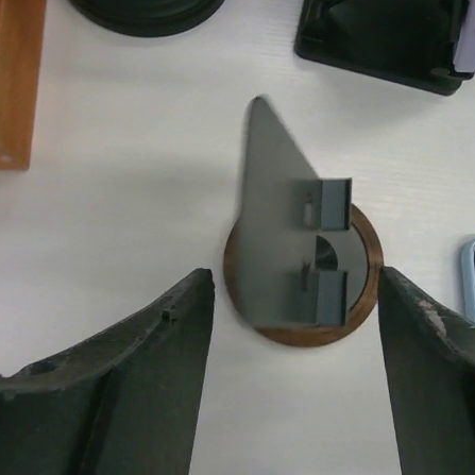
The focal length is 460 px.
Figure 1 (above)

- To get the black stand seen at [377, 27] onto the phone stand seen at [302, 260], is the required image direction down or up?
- Down.
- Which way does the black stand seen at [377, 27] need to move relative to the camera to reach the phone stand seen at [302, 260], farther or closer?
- Closer.
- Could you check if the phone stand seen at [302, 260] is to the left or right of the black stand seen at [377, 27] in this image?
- Left.
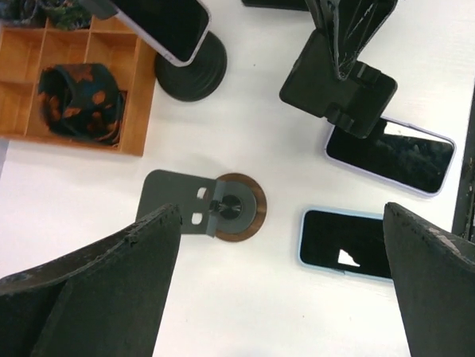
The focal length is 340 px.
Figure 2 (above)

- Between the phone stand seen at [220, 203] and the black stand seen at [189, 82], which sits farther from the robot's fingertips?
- The black stand.
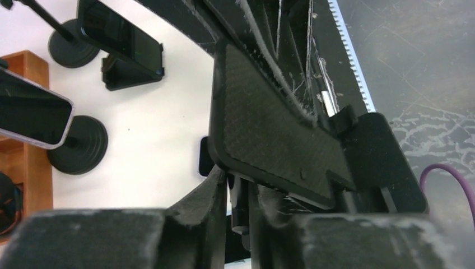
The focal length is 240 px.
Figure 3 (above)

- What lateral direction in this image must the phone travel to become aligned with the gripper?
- Right.
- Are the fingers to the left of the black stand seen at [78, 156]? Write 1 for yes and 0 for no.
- 0
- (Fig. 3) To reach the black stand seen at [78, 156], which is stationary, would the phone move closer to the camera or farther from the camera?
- Farther.
